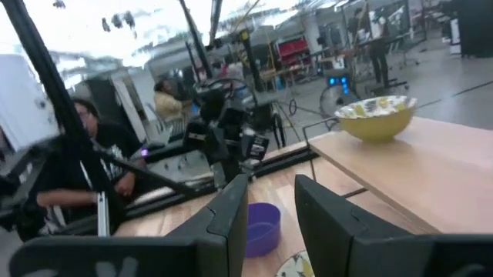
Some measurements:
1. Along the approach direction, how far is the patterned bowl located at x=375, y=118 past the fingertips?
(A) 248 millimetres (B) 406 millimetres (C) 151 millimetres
A
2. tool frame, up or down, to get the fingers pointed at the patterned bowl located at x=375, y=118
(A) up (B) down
B
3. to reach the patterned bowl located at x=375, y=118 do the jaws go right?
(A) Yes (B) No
A
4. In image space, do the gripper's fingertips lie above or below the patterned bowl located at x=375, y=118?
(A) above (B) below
B
